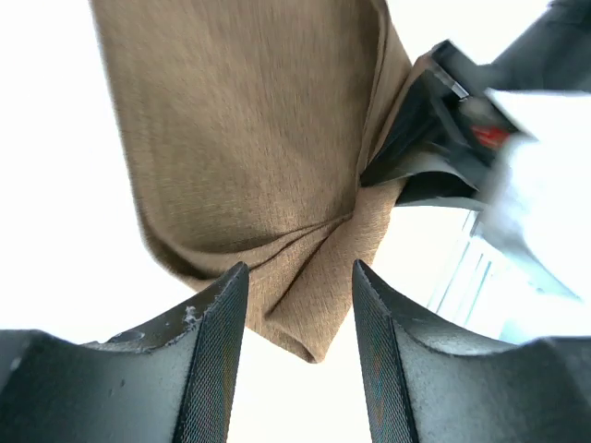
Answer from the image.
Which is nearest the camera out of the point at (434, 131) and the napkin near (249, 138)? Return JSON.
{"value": "point at (434, 131)"}
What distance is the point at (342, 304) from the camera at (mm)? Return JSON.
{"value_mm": 223}
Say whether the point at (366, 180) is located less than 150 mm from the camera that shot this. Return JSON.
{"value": false}
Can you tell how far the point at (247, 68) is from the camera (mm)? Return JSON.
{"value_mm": 212}
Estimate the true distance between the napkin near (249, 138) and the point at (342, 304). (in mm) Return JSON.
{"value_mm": 115}
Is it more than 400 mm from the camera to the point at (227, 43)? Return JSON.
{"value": false}
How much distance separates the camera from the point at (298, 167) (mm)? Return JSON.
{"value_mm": 236}
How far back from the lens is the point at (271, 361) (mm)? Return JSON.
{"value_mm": 232}
